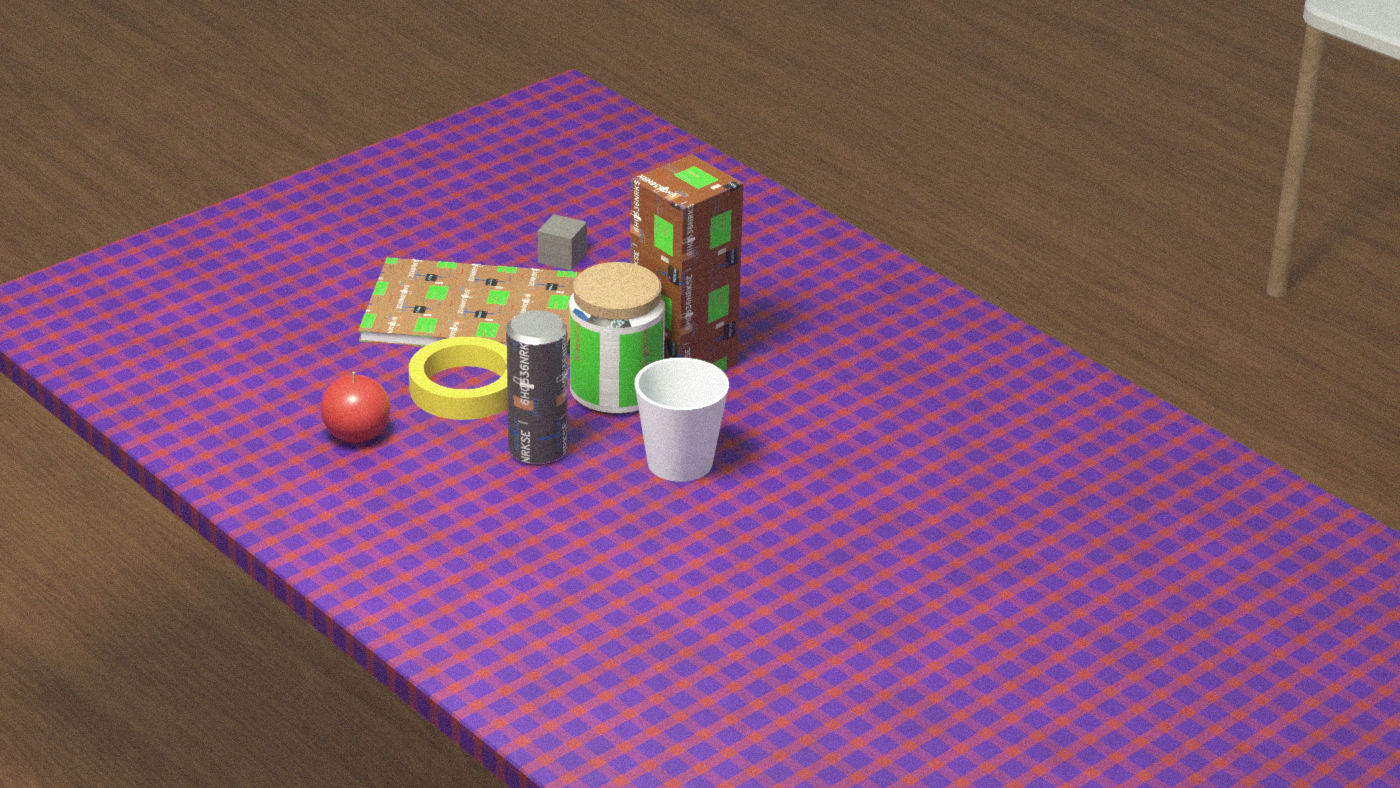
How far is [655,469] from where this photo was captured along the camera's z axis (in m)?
2.58

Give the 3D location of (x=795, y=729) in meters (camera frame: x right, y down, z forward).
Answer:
(0.075, 0.264, 2.301)

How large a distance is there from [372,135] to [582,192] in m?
1.65

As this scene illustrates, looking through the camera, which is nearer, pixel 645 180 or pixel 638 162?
pixel 645 180

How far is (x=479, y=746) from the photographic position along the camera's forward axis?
7.520ft

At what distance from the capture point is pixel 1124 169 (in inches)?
179.12

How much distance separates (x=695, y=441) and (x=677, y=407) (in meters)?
0.07

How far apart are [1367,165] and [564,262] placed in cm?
208.6

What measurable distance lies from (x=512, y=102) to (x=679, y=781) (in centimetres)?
111.7

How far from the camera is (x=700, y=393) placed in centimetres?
259.6

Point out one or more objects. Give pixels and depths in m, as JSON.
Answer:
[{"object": "book", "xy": [459, 300], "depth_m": 2.799}, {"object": "cube", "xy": [562, 242], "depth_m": 2.859}]

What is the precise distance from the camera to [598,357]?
262.6 cm

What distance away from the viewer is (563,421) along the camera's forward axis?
2581 millimetres

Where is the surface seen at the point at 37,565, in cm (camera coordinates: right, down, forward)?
(-82.6, 21.4, 364.6)

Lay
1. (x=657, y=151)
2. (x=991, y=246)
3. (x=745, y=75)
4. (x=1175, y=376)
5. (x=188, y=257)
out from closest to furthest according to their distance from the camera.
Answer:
(x=188, y=257) → (x=657, y=151) → (x=1175, y=376) → (x=991, y=246) → (x=745, y=75)

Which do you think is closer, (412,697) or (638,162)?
(412,697)

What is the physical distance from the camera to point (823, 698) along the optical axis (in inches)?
91.87

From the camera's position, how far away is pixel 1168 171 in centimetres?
454.7
